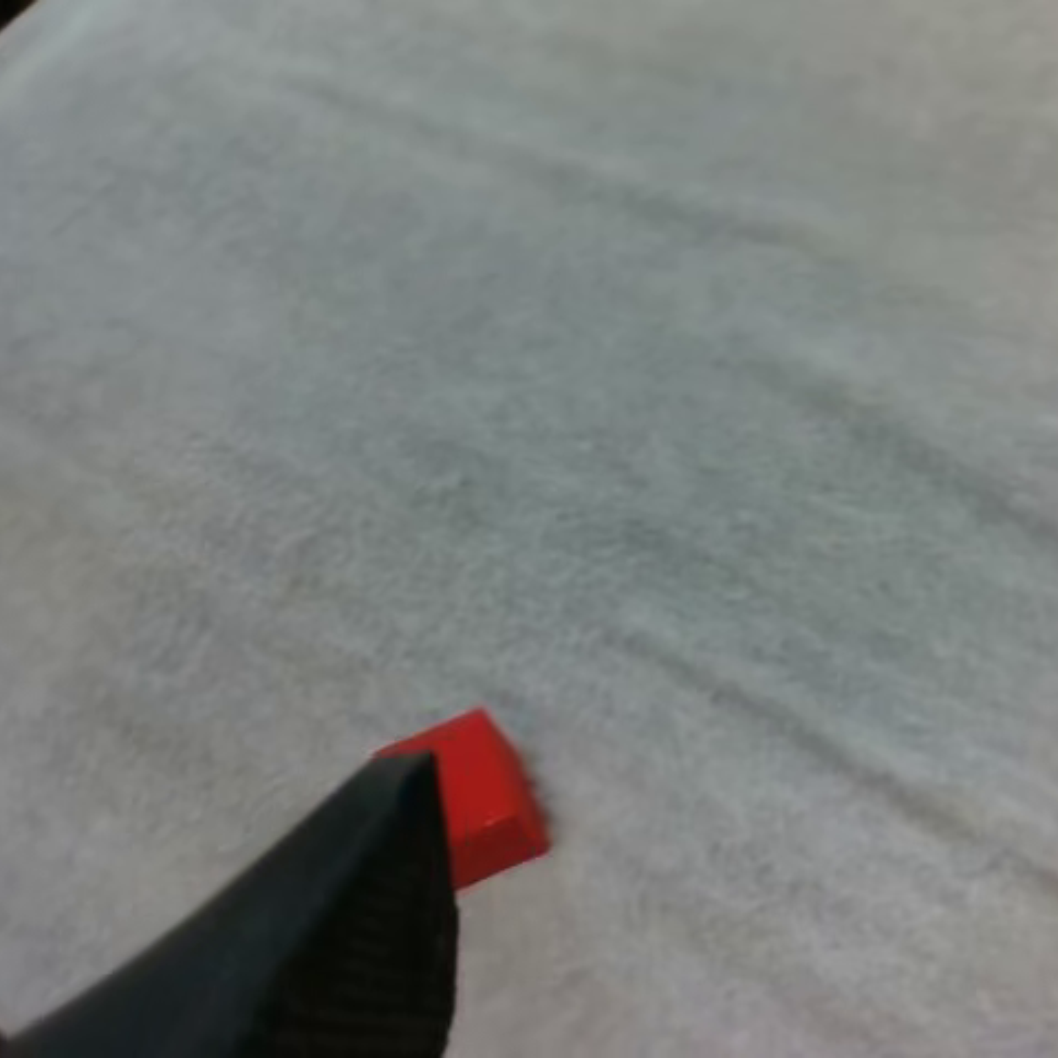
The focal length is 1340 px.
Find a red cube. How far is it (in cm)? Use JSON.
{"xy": [466, 794], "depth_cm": 41.4}
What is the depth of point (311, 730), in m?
0.474
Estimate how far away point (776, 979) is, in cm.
40.2
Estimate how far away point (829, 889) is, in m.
0.414
